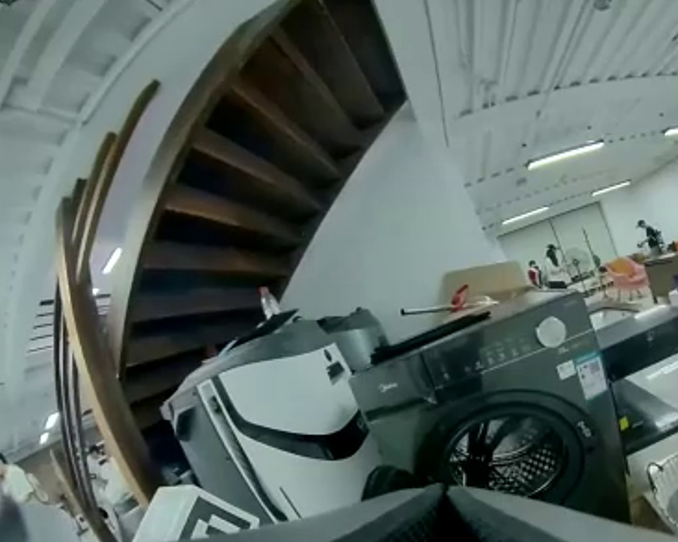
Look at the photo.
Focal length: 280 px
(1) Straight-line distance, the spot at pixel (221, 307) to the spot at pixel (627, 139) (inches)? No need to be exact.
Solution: 271 in.
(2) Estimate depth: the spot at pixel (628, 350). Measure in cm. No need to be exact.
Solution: 65 cm.
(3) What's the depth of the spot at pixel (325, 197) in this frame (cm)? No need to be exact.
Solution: 242 cm.
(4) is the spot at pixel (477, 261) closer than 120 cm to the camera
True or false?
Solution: False.
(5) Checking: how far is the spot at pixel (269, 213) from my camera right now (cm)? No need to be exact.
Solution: 215 cm.
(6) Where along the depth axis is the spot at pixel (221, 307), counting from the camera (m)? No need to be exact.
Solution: 1.96 m.
